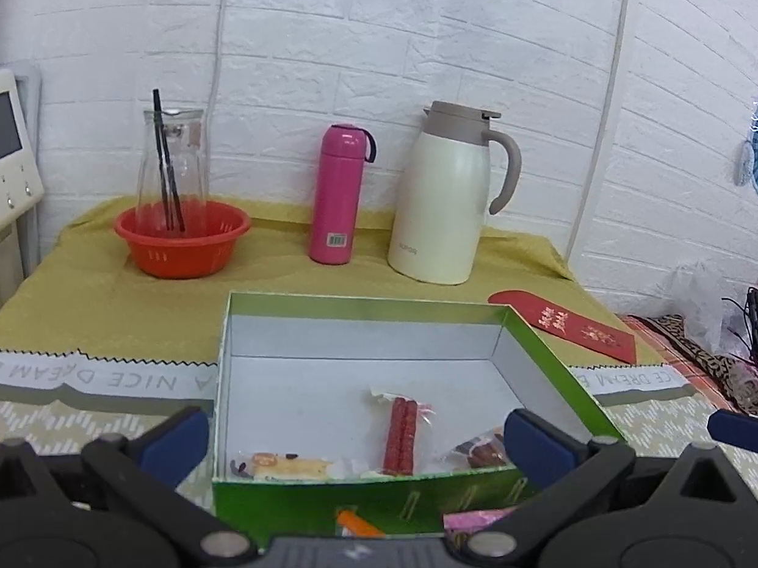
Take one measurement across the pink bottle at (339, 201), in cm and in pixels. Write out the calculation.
Real span ≈ 20.2 cm
Edge pixels: (329, 264), (352, 125)
Span in pixels = √((352 − 329)² + (264 − 125)²) = 141 px
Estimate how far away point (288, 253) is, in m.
0.667
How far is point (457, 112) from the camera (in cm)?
57.3
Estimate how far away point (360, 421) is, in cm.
36.7
